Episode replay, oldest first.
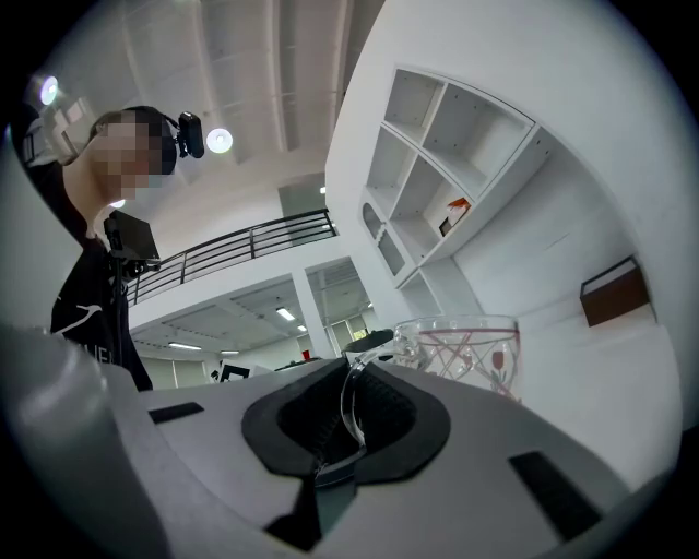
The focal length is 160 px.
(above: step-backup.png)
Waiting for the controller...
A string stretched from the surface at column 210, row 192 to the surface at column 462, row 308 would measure 201.2 in.
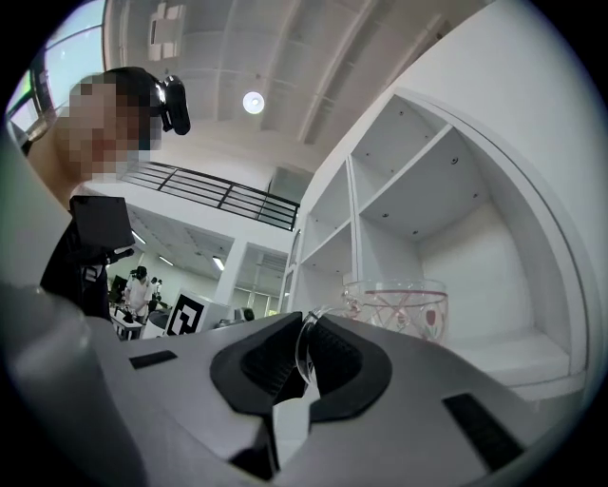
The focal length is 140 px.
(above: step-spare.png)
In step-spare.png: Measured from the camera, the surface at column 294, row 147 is 137.0 in away.
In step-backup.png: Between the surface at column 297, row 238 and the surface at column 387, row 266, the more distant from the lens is the surface at column 297, row 238.
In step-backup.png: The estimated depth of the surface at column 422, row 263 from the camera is 29.3 in.
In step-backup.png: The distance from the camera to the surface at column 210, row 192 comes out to 118.3 in.
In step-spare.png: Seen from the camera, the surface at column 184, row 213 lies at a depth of 84.2 in.
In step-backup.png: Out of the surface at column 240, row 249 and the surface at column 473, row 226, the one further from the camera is the surface at column 240, row 249.
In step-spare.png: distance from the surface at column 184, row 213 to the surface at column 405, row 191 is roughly 121.9 in
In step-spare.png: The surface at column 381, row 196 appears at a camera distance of 10.7 in.
